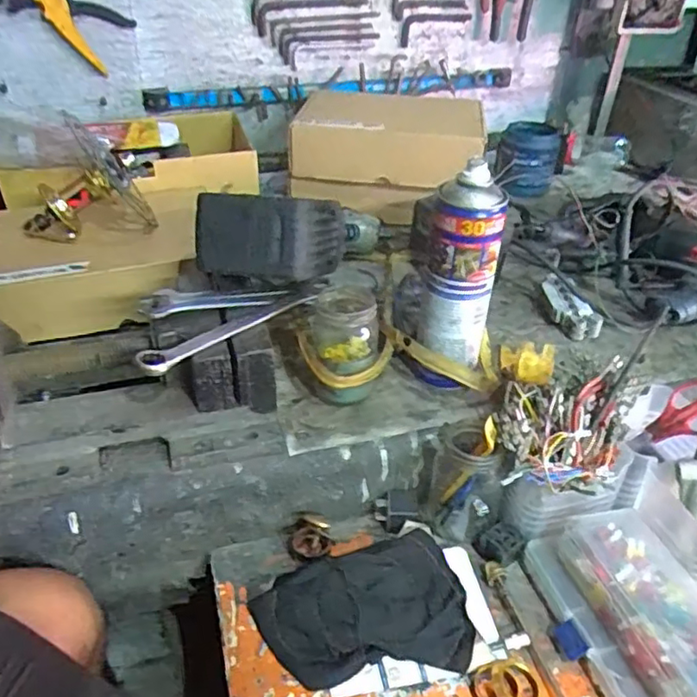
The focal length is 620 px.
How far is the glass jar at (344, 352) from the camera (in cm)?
59.4
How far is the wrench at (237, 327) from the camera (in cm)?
54.5
